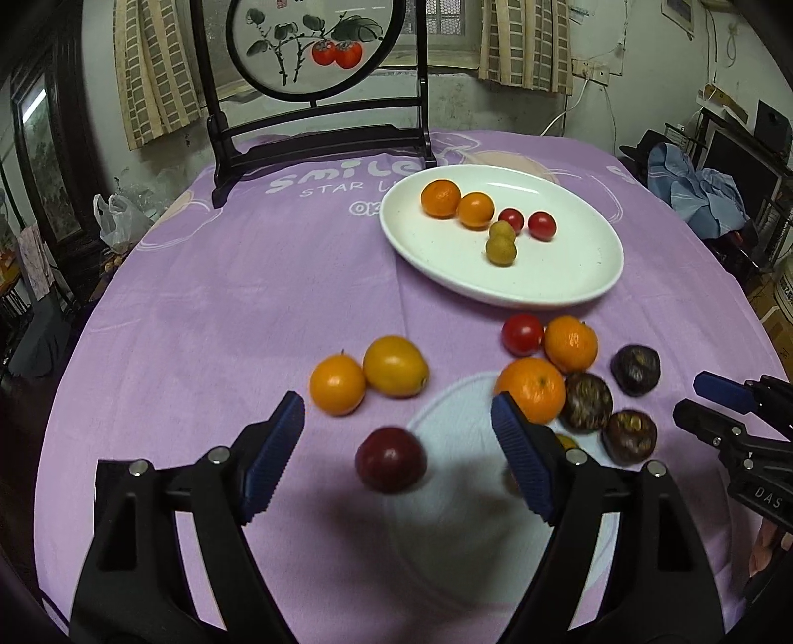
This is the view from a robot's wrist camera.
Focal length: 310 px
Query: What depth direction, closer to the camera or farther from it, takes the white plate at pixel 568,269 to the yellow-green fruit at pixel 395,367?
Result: closer
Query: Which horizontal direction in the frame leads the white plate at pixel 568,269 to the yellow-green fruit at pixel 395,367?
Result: left
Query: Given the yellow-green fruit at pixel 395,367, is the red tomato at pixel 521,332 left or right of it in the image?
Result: right
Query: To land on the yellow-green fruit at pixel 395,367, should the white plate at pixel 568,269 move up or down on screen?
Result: down
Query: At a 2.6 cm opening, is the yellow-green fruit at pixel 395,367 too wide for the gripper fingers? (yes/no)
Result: yes
